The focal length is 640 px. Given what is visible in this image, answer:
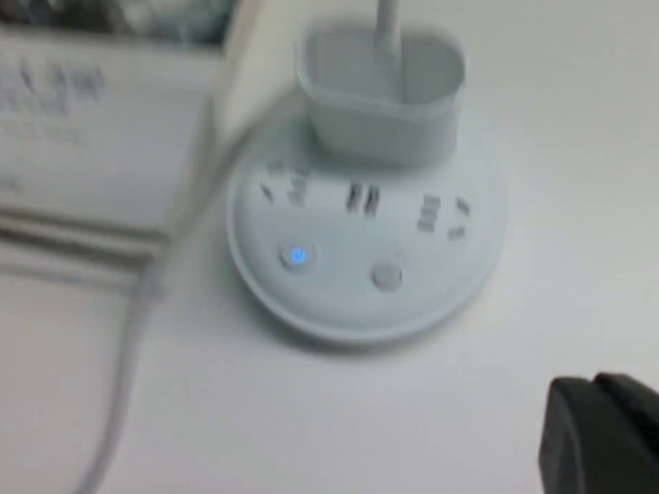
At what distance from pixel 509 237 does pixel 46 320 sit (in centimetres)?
23.6

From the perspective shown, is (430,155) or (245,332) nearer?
(430,155)

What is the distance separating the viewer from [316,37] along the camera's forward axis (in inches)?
10.79

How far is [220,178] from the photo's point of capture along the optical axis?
0.343 metres

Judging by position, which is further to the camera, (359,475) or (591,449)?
(359,475)

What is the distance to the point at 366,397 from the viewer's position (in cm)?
29.6

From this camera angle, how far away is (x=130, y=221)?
1.002ft

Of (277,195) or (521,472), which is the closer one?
(521,472)

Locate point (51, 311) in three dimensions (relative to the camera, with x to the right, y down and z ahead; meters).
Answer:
(-0.141, 0.033, 0.334)

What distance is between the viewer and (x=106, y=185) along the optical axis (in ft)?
1.034

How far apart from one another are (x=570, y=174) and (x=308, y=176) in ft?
0.437

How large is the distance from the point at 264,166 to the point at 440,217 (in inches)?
3.52

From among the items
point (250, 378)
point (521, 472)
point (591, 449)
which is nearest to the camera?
point (591, 449)

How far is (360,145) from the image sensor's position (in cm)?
28.8

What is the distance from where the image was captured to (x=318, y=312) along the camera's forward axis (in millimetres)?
287

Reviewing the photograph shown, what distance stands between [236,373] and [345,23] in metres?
0.167

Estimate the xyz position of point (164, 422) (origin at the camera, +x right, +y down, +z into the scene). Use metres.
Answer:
(-0.078, 0.083, 0.306)

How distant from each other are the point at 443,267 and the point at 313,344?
0.240ft

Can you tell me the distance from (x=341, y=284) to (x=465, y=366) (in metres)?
0.070

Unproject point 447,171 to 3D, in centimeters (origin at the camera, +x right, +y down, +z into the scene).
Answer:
(5.5, -3.5, 30.1)

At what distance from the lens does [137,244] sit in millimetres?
310

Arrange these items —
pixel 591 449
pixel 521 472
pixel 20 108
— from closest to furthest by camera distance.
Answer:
pixel 591 449
pixel 521 472
pixel 20 108

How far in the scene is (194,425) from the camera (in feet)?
0.994
